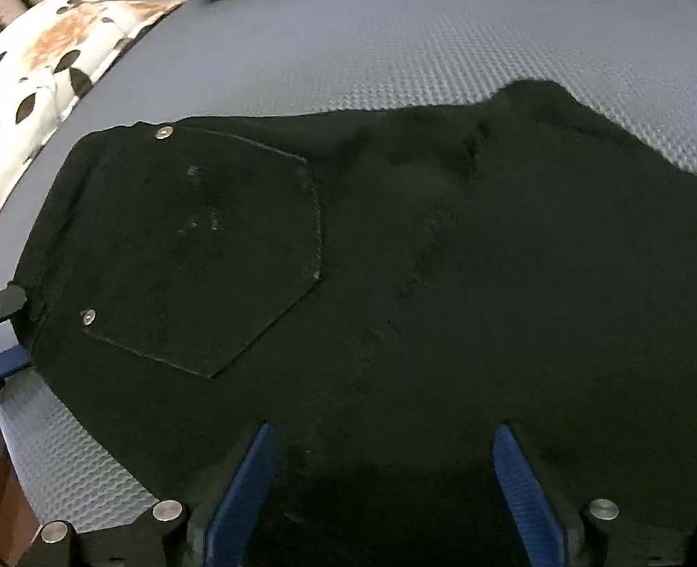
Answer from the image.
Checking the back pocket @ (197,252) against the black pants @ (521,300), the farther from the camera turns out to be the back pocket.
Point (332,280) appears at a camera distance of 169 millimeters.
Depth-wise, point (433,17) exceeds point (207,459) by 116 millimeters.
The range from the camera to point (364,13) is 300 millimeters.
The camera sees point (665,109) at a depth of 164 millimeters.
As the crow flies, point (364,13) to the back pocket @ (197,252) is 254 millimeters.
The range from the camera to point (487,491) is 113 millimeters.
